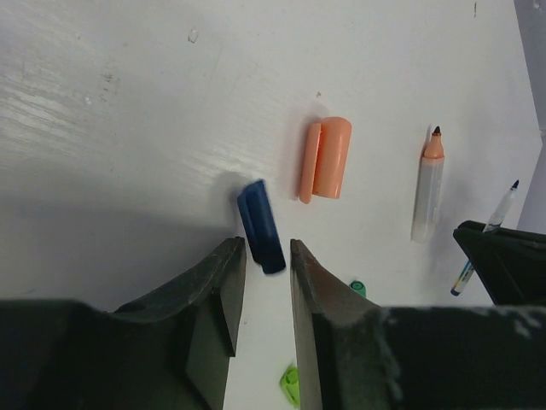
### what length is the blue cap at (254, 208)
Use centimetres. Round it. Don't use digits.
four centimetres

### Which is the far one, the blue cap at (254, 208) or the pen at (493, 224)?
the pen

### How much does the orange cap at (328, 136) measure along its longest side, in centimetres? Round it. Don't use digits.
four centimetres

